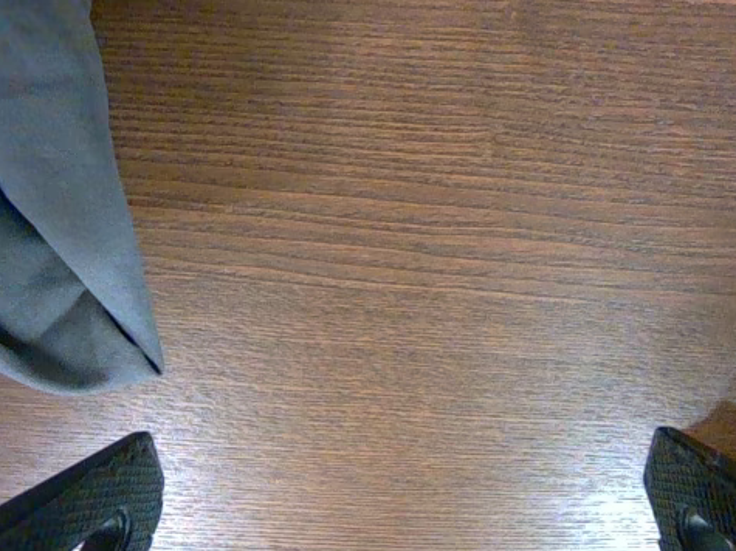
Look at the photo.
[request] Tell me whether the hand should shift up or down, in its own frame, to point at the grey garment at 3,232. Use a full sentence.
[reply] In the end effector's frame, pointing straight at the grey garment at 3,232 requires the gripper to move up.
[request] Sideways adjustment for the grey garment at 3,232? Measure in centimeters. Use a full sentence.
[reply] Centering the tool tip on the grey garment at 3,232 calls for a sideways translation of 10.2 cm left.
